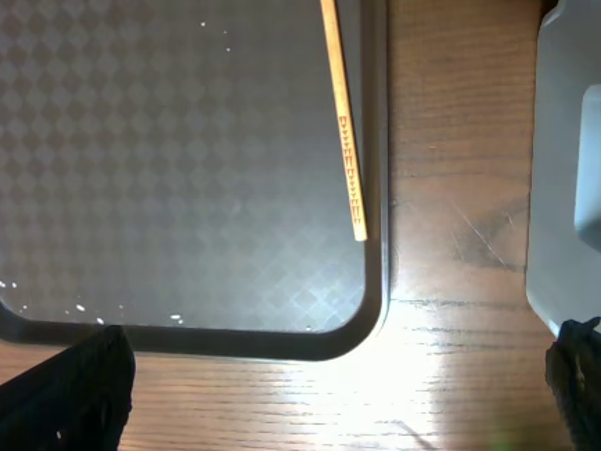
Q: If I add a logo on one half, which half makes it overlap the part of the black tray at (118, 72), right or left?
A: left
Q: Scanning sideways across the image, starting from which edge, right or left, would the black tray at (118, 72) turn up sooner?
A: left
